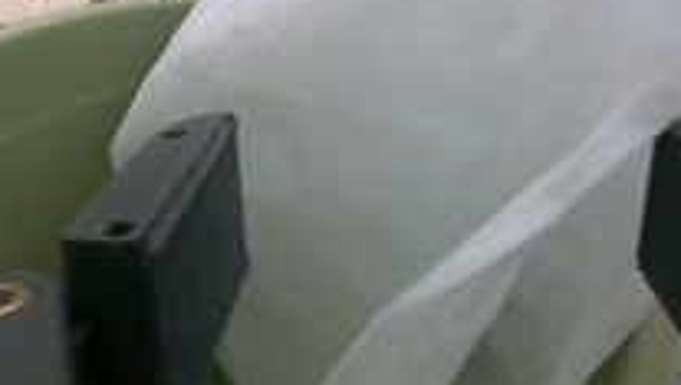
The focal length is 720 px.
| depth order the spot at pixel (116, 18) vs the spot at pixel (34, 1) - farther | The spot at pixel (34, 1). |
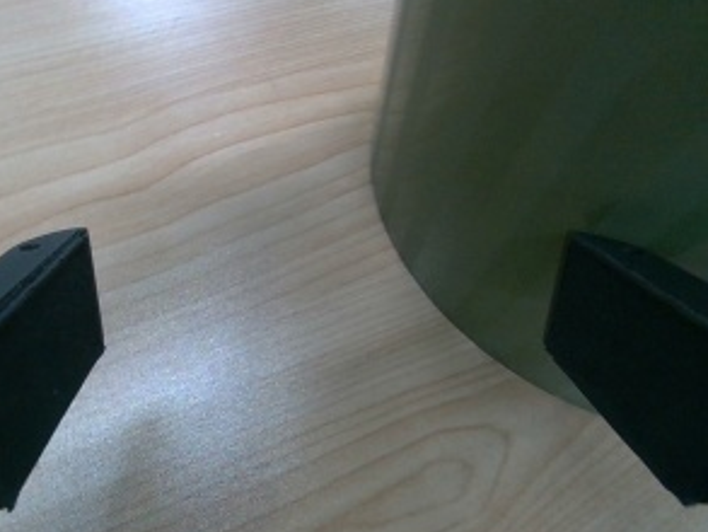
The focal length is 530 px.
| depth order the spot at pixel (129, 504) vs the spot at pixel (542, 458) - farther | The spot at pixel (542, 458). |
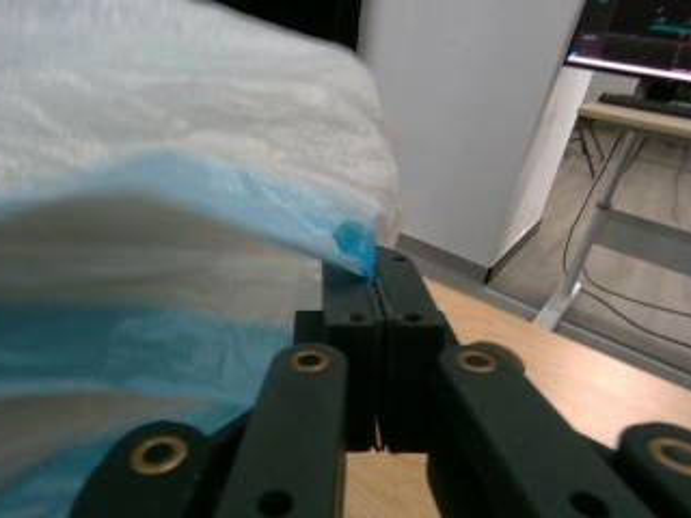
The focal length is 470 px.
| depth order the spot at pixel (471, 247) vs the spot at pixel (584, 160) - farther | The spot at pixel (584, 160). |
